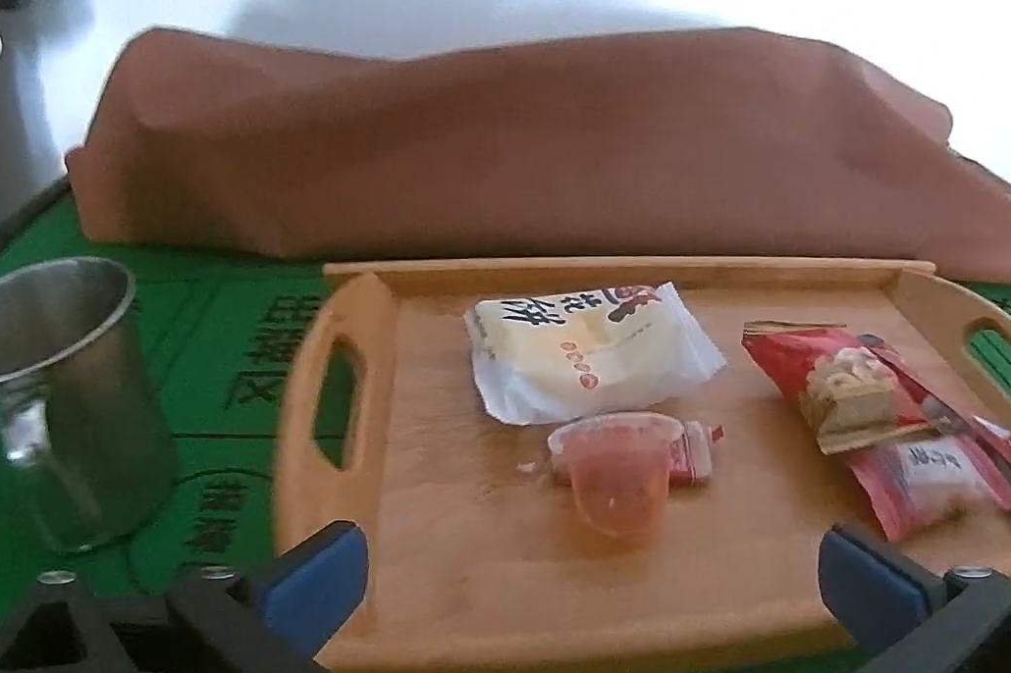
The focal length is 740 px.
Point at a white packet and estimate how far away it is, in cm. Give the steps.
Position in the image: (550, 359)
Opposite edges: (472, 366), (712, 342)
Size in pixels = √((712 - 472)² + (366 - 342)²) = 241 px
Real size ≈ 10.3 cm
Distance = focal length · real size / size in pixels = 740 · 10.3 / 241 = 31.6 cm
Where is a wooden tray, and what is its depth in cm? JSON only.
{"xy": [490, 590], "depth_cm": 23.8}
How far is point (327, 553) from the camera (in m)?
0.12
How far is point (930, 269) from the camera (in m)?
0.45
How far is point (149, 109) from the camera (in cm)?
39.0
